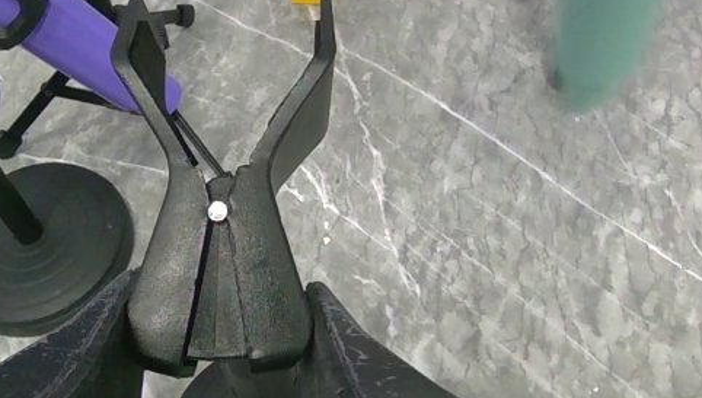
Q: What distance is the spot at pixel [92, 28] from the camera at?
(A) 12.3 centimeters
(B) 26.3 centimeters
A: B
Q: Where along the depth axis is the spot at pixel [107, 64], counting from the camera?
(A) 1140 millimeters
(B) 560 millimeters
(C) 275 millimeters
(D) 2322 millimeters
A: C
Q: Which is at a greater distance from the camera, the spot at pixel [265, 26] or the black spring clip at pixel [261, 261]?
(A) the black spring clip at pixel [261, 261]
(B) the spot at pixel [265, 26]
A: B
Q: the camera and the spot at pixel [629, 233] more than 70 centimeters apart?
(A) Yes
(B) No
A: B
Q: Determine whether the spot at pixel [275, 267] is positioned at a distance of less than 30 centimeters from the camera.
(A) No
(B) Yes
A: B
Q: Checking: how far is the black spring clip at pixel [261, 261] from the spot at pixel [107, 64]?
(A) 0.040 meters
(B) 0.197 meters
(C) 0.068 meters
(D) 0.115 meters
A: B
